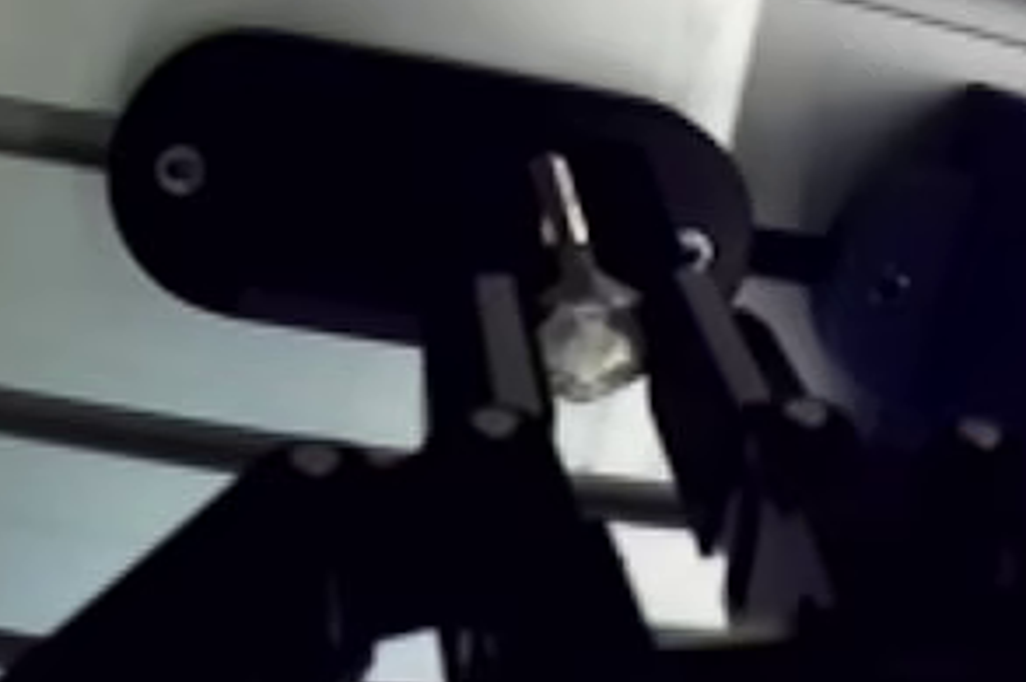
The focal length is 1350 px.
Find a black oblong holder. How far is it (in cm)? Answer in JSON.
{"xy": [320, 159], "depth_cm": 20.4}
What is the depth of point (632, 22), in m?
0.21
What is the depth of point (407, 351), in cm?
22.6
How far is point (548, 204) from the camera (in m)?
0.20
